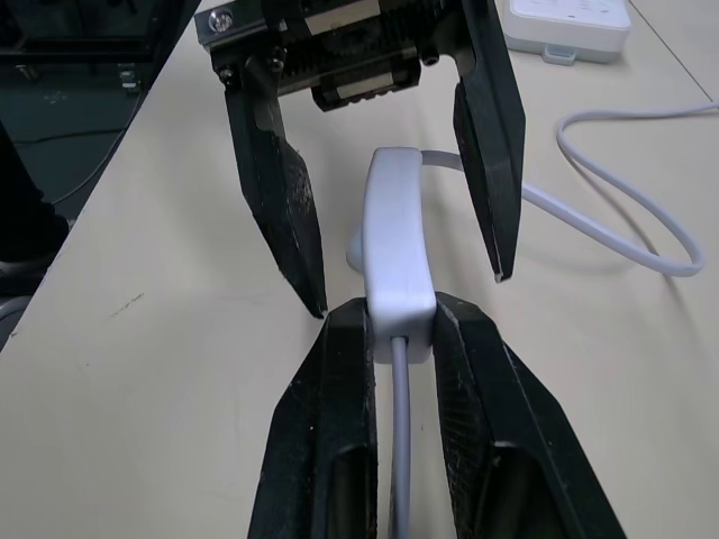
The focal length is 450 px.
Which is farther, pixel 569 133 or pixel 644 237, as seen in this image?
pixel 569 133

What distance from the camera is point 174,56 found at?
0.336 m

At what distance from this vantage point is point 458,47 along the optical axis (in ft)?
0.417

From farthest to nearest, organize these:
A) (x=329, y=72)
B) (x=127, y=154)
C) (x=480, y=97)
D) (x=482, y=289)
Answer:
(x=127, y=154) → (x=482, y=289) → (x=329, y=72) → (x=480, y=97)

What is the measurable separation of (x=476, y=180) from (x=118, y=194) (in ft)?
0.661

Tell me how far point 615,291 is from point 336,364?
19.6 cm

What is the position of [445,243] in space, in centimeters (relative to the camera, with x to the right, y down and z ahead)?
(4.8, -1.4, 23.0)

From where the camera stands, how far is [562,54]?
1.189 feet

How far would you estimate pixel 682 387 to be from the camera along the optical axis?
19.0 centimetres

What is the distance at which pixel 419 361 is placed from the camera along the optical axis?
0.098m

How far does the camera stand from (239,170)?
0.389 feet

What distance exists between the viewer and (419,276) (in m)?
0.093

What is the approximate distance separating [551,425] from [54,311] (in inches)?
8.05

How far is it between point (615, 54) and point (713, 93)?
81 mm

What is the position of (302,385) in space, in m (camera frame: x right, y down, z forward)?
(-0.008, 0.019, 0.071)

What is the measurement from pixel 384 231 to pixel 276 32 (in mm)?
67

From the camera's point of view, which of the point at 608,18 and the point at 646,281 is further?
the point at 608,18

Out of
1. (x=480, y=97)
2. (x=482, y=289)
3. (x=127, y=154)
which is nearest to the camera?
(x=480, y=97)

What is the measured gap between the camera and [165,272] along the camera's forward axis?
0.683ft

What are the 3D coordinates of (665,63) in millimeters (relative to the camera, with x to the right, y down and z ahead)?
(265, -175, 370)

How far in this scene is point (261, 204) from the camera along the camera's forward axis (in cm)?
11.4

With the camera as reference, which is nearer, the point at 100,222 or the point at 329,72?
the point at 329,72

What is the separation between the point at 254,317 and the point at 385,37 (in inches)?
4.83
